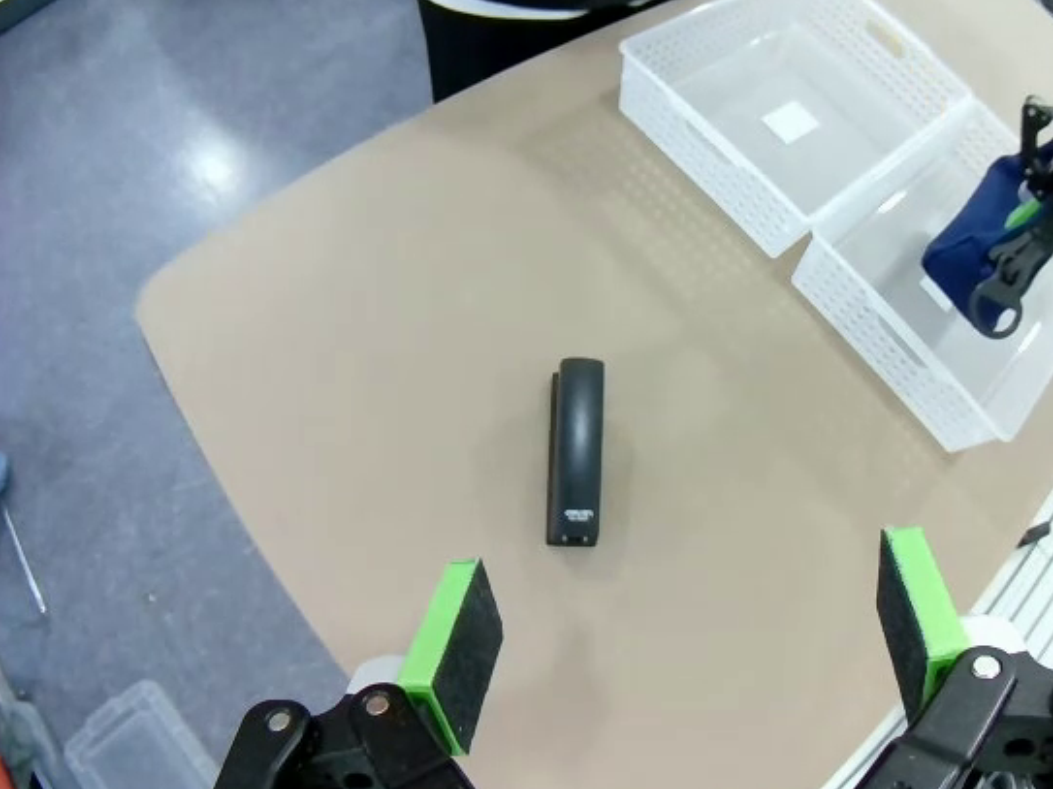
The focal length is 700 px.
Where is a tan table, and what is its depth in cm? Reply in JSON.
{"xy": [344, 336], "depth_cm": 47.5}
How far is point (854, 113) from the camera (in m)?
0.648
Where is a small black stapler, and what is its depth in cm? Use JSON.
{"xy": [576, 454], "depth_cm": 42.1}
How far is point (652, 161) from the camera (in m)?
0.580
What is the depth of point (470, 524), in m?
0.442
